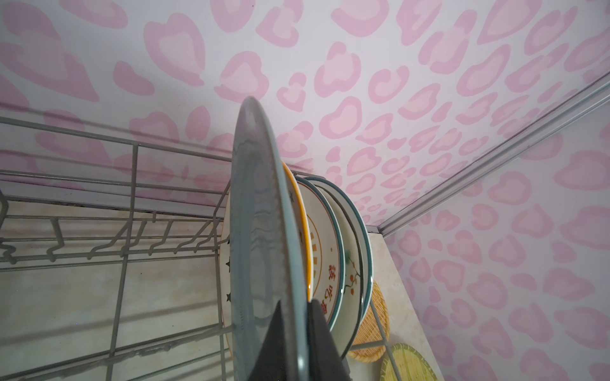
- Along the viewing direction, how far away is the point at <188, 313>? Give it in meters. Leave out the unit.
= 0.294
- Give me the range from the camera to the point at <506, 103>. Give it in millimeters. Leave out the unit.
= 387
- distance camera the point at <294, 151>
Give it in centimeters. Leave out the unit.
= 36.6
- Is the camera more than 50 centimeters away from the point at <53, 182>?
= No
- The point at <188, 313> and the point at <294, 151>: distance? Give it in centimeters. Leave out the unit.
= 27.4
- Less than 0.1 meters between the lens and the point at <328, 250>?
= No
